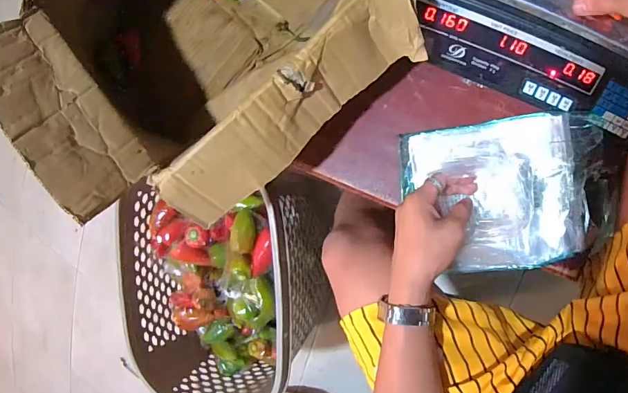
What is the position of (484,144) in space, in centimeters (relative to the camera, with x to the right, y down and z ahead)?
(20.3, -6.2, 48.0)

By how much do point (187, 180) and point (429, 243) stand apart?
25.3 centimetres

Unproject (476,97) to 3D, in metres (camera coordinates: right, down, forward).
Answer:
(0.199, -0.123, 0.494)

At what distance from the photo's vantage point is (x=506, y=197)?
474 millimetres

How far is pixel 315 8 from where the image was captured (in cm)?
53.9

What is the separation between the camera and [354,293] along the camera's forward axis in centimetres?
48.5

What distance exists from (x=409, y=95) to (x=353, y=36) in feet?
0.473

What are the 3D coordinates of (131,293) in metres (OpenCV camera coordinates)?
(-0.329, 0.168, 0.692)

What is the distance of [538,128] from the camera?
45.2 centimetres

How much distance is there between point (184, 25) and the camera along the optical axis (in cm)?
58.5

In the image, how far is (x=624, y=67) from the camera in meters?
0.357

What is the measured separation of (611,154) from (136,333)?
787mm

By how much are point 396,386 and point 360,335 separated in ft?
0.291

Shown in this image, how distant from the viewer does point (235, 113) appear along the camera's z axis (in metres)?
0.401

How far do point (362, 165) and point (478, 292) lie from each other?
612 millimetres

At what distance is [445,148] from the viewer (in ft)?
1.633

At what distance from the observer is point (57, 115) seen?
0.375 m
